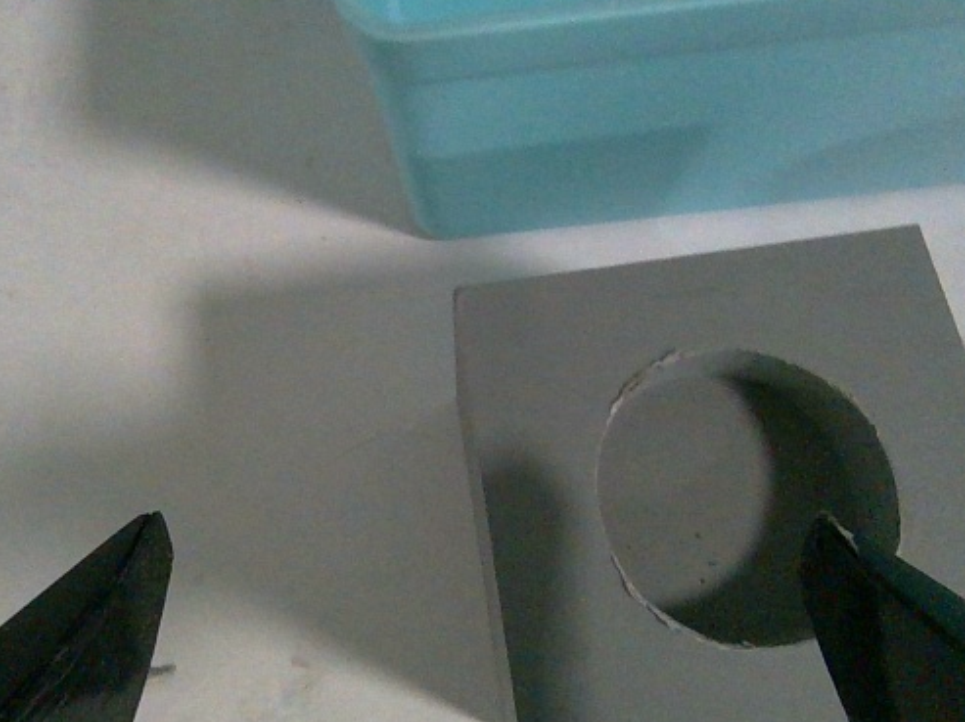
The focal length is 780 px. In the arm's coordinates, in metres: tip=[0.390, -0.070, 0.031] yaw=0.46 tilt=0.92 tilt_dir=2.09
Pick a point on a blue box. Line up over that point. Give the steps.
Blue box: at (654, 53)
Where the gripper would land: (454, 603)
Offset right in the image ≈ 0.038 m
Offset up in the image ≈ 0.092 m
Image right, in the arm's axes = (cos(yaw), sin(yaw)) = (cos(0.46), sin(0.46)) = (0.896, 0.444)
Image up, in the arm's axes = (-sin(yaw), cos(yaw)) = (-0.444, 0.896)
Move = offset right × image right + offset up × image up = 0.038 × (0.896, 0.444) + 0.092 × (-0.444, 0.896) = (-0.007, 0.099) m
Goal = tip + move = (0.390, -0.070) + (-0.007, 0.099) = (0.383, 0.029) m
Distance to move = √((-0.007)² + 0.099²) = 0.099 m
Lined up before moving (within 0.02 m)? 0.099 ≥ 0.02, so no
